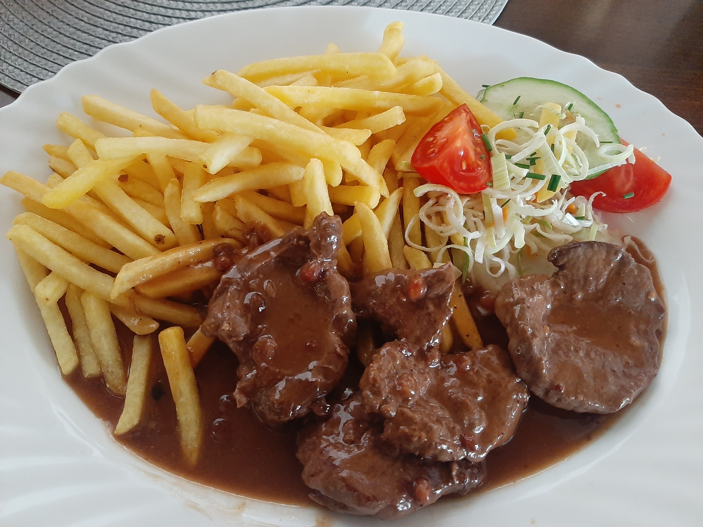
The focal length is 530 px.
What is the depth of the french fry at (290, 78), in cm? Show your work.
Edges: (255, 84), (319, 71)
Real span ≈ 2.8 cm
Apparent span = sqrt((319 - 255)^2 + (84 - 71)^2) = 65 px
Depth = focal length * real span / apparent span = 530 * 2.8 / 65 = 22.8 cm
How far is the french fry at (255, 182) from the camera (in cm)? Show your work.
Edges: (192, 193), (302, 168)
Real span ≈ 4.2 cm
Apparent span = sqrt((302 - 192)^2 + (193 - 168)^2) = 113 px
Depth = focal length * real span / apparent span = 530 * 4.2 / 113 = 19.7 cm
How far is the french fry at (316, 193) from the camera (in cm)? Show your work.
Edges: (310, 159), (312, 221)
Real span ≈ 2.3 cm
Apparent span = sqrt((312 - 310)^2 + (221 - 159)^2) = 62 px
Depth = focal length * real span / apparent span = 530 * 2.3 / 62 = 19.7 cm
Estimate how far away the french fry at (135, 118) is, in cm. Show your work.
Edges: (82, 96), (187, 139)
Real span ≈ 4.7 cm
Apparent span = sqrt((187 - 82)^2 + (139 - 96)^2) = 113 px
Depth = focal length * real span / apparent span = 530 * 4.7 / 113 = 22.0 cm
